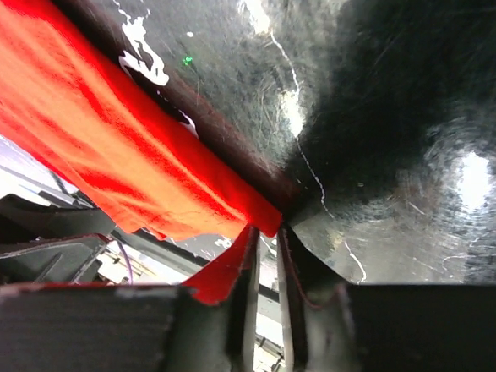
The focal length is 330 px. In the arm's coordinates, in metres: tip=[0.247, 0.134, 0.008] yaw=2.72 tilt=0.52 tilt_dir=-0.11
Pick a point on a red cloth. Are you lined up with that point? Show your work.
Red cloth: at (69, 106)
Where the gripper would land: (271, 218)
Gap right in the image ~ -0.084 m
Gap up in the image ~ 0.043 m
Image right, in the arm's axes = (cos(yaw), sin(yaw)) = (cos(2.72), sin(2.72)) = (-0.912, 0.409)
Image up, in the arm's axes = (-sin(yaw), cos(yaw)) = (-0.409, -0.912)
Move = gap right * image right + gap up * image up = -0.084 * (-0.912, 0.409) + 0.043 * (-0.409, -0.912) = (0.059, -0.074) m
New position = tip + move = (0.247, 0.134) + (0.059, -0.074) = (0.306, 0.060) m
Distance to move = sqrt(0.059**2 + (-0.074)**2) = 0.095 m
Lined up (within 0.02 m)? 0.095 >= 0.02, so no
